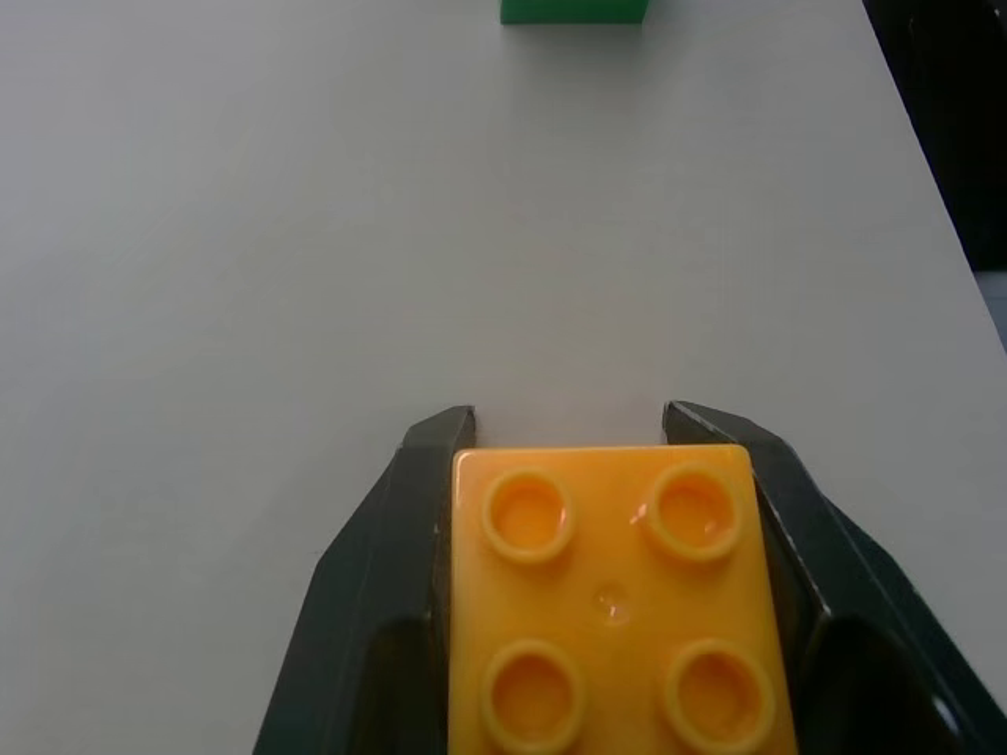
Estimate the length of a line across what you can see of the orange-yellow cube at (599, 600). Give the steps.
Actual size ≈ 3.3 cm
Opposite edges: (452, 600), (770, 600)
Size in the image = 770 - 452 = 318 px
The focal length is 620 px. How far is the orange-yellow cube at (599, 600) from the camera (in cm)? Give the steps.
Distance from the camera = focal length × actual size / size in the image = 620 × 3.3 / 318 = 6.4 cm
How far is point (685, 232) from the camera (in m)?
0.118
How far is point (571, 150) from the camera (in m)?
0.125
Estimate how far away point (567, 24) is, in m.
0.137
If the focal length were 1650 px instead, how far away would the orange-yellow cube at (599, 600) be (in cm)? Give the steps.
Distance from the camera = focal length × actual size / size in the image = 1650 × 3.3 / 318 = 17.1 cm
